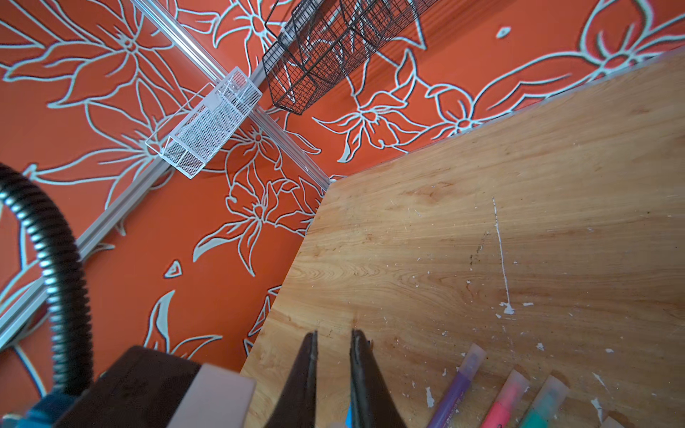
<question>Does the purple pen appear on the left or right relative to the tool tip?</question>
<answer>right</answer>
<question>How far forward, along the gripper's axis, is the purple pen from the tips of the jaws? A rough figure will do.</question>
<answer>0.11 m</answer>
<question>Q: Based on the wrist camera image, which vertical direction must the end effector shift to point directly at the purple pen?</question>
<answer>down</answer>
